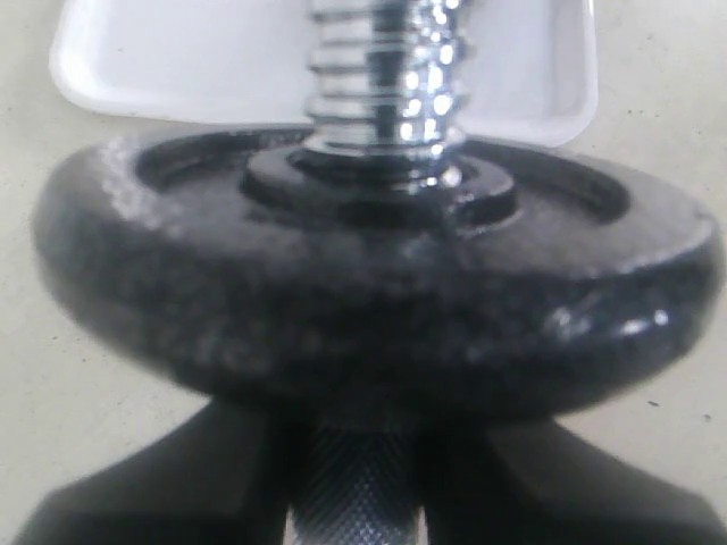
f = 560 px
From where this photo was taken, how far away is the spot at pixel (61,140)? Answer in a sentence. The picture puts the spot at pixel (61,140) at a depth of 10.8 inches.
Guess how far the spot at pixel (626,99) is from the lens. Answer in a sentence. The estimated depth of the spot at pixel (626,99) from the camera is 11.2 inches.
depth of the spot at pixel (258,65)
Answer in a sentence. The spot at pixel (258,65) lies at roughly 11.3 inches from the camera.
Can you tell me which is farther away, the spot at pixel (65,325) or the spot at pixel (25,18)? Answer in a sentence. In terms of distance to the camera, between the spot at pixel (65,325) and the spot at pixel (25,18) the larger belongs to the spot at pixel (25,18).
